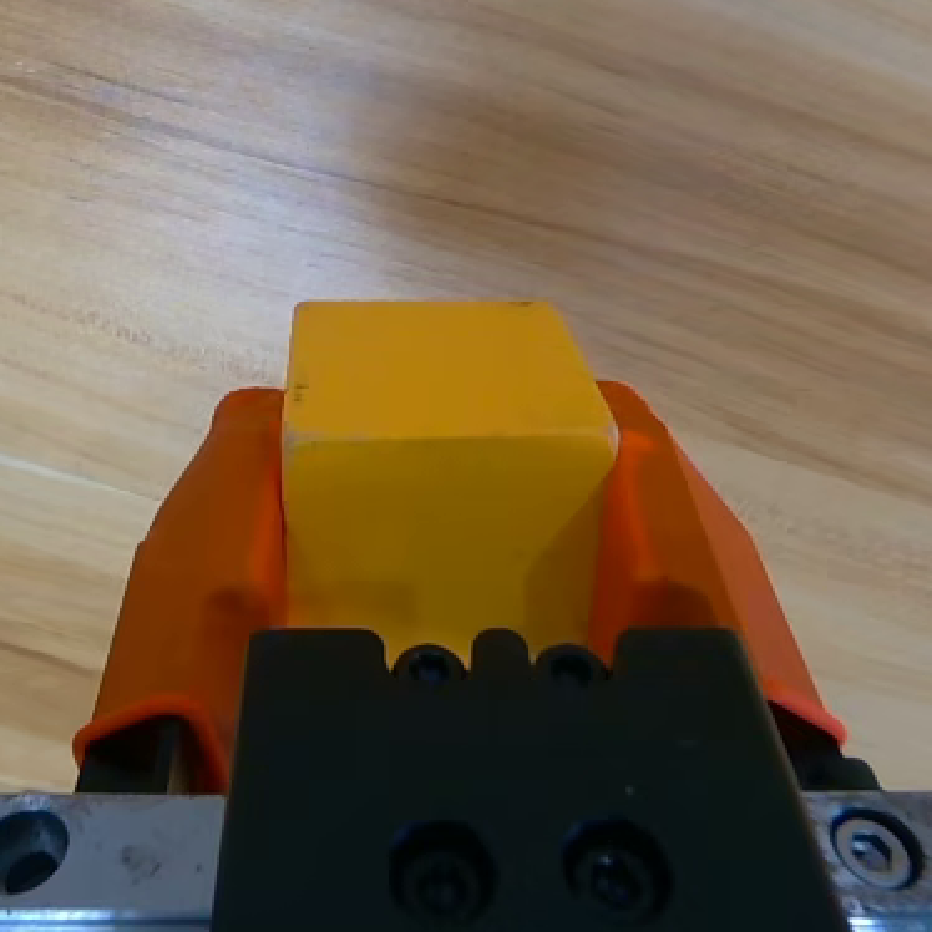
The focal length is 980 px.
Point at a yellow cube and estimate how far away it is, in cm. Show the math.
Position in the image: (447, 427)
Edge pixels: (282, 480), (601, 480)
Apparent span = 601 - 282 = 319 px
Real span ≈ 3.9 cm
Depth = focal length · real span / apparent span = 980 · 3.9 / 319 = 12.0 cm
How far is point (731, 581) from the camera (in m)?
0.102
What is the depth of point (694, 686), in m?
0.078
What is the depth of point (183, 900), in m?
0.073
